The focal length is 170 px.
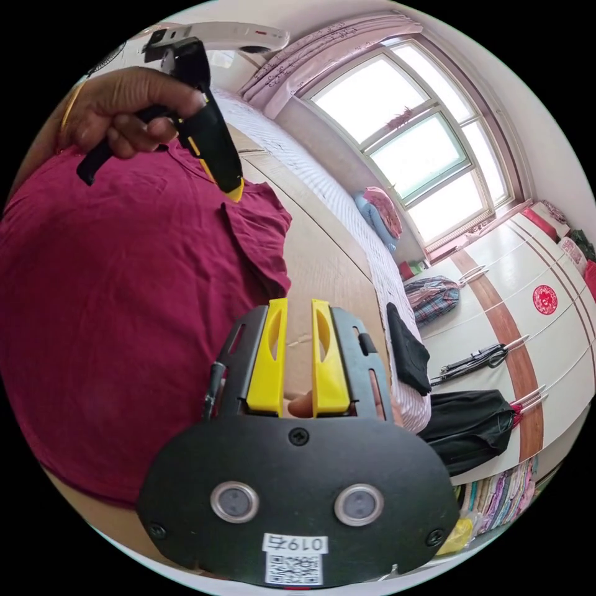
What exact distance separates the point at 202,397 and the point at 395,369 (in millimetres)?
826

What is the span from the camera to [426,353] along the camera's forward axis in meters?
1.02

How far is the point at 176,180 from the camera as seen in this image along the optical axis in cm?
28.7

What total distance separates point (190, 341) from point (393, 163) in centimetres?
397.7

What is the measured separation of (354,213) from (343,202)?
23.3 cm

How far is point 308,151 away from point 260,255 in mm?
3057

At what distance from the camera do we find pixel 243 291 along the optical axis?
0.31 meters

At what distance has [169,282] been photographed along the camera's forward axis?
21.6 cm

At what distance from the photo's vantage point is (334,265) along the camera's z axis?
0.68m

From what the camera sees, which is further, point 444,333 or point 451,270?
point 451,270

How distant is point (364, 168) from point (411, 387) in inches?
126.79

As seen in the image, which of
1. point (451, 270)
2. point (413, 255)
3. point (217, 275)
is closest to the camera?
point (217, 275)

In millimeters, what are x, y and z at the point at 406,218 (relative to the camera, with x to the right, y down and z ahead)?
(2134, -1645, 2834)

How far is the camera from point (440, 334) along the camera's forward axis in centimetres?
212.9

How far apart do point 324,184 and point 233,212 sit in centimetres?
159.4

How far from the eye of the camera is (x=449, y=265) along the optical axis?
8.488ft

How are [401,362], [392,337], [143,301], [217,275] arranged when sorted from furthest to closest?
[392,337]
[401,362]
[217,275]
[143,301]

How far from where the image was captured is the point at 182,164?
313 millimetres

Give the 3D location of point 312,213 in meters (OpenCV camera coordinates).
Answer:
(0.065, -0.437, 0.792)

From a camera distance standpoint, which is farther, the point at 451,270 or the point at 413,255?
the point at 413,255

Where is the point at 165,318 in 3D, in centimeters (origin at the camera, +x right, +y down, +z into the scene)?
(-18.2, 2.2, 19.4)

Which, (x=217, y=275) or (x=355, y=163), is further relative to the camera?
(x=355, y=163)

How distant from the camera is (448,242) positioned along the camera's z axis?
2964mm
